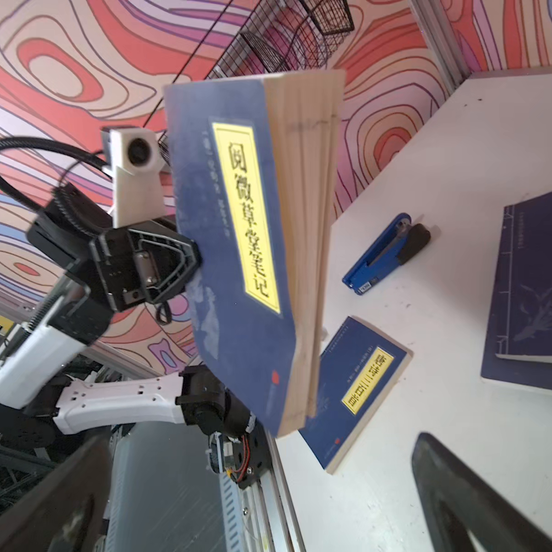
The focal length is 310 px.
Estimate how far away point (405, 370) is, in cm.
42.2
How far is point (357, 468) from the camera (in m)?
0.397
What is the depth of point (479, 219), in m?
0.463
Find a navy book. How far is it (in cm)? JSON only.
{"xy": [242, 238], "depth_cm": 17.5}
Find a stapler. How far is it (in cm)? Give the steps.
Location: (382, 259)
Edges: (372, 244), (398, 267)
Size in the image = sqrt((398 - 372)^2 + (267 - 244)^2) = 35 px
Actual size: about 5.7 cm
Distance = focal length * actual size / size in the image = 310 * 5.7 / 35 = 50.5 cm
